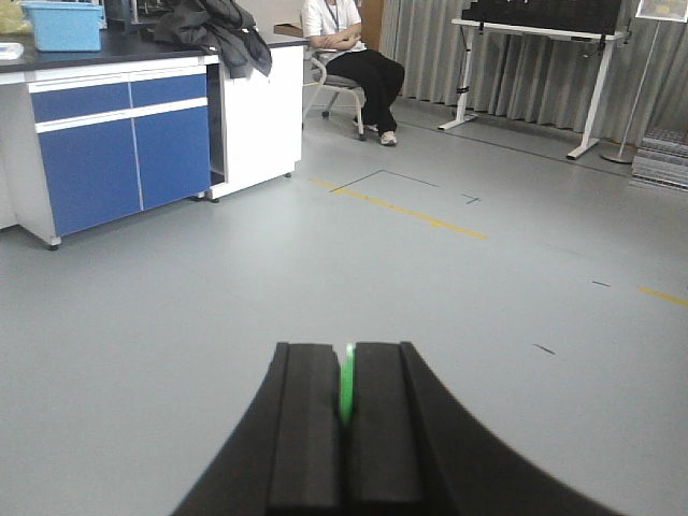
The segment joining the surface at 611,40 and the surface at 225,263 has a length of 2.9 m.
The real-world distance between the surface at 468,191 and the surface at 129,264 is approximately 1.9 m.
Out of the surface at 56,449 and the surface at 468,191, closest to the camera is the surface at 56,449.
As the crow flies, the surface at 630,148 to the surface at 56,449 is 4.1 m.
The depth of the surface at 225,263 is 2.2 m.
